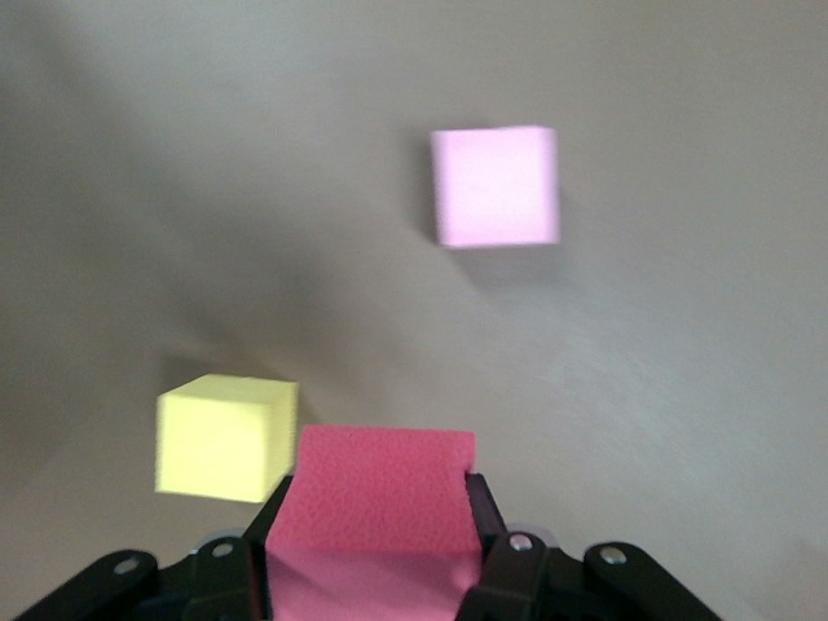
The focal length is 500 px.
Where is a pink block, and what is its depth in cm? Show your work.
Position in the image: (496, 175)
Edge pixels: (493, 129), (498, 245)
Size in the image = √((498 - 493)² + (245 - 129)²) = 116 px
True size ≈ 6.3 cm
Distance from the camera = focal length × true size / size in the image = 500 × 6.3 / 116 = 27.2 cm
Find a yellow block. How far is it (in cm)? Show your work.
Position in the image: (225, 427)
Edge pixels: (221, 496), (229, 376)
Size in the image = √((229 - 221)² + (496 - 376)²) = 120 px
True size ≈ 7.7 cm
Distance from the camera = focal length × true size / size in the image = 500 × 7.7 / 120 = 32.1 cm
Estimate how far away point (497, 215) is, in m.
0.28
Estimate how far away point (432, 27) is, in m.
0.33
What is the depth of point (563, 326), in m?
0.34
